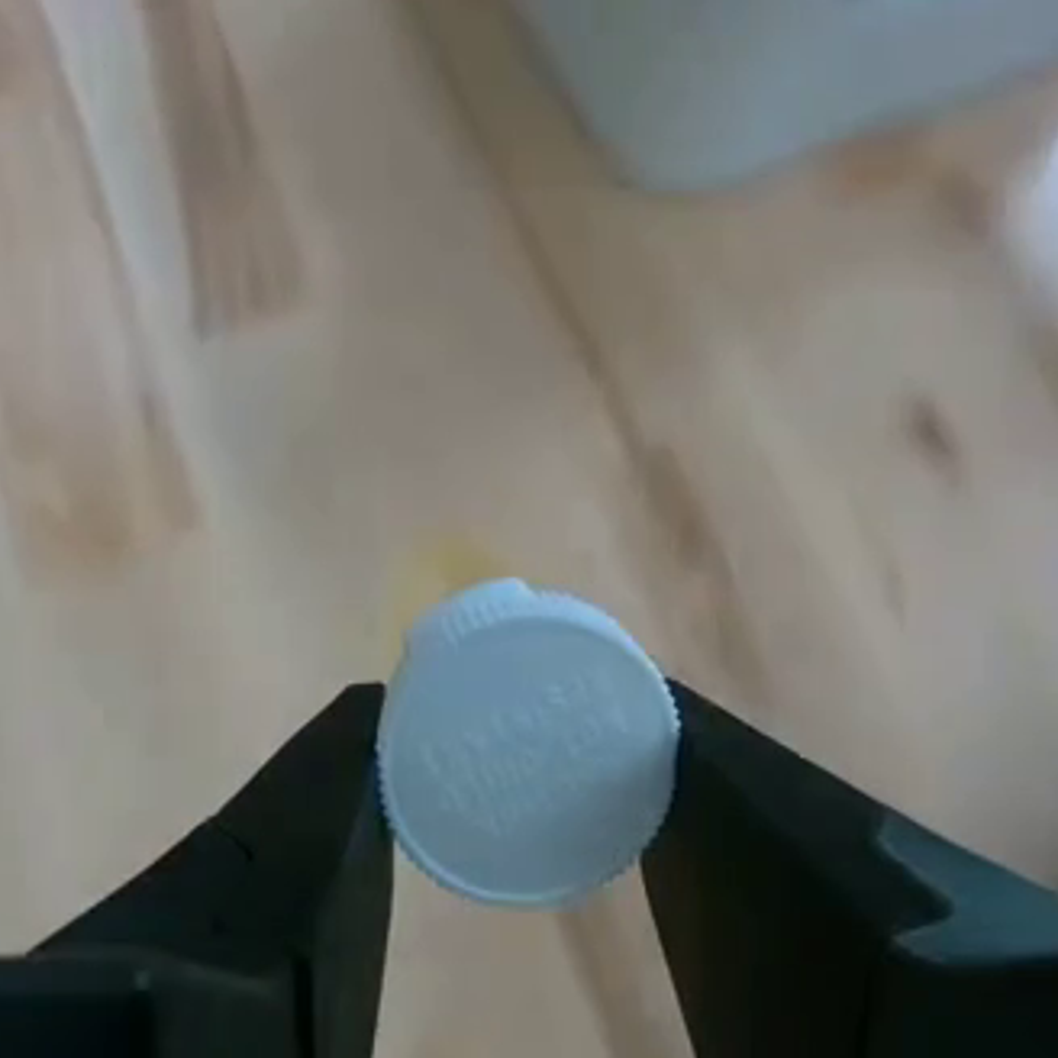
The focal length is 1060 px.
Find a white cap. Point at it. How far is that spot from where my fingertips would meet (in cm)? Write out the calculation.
Where the fingertips would meet: pixel (531, 738), depth ~ 10.9 cm
White cap: pixel (527, 711), depth ~ 8.8 cm
Forward = object depth - fingertip depth = 8.8 - 10.9 = -2.1 cm
Right of the fingertips ~ -0.2 cm
Down from the fingertips ~ -0.6 cm
Distance = sqrt(forward**2 + right**2 + down**2) = sqrt((-2.1)**2 + (-0.2)**2 + (-0.6)**2) = 2.2 cm
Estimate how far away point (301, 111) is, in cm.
28.3
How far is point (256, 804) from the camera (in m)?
0.077
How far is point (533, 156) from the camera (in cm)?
27.9
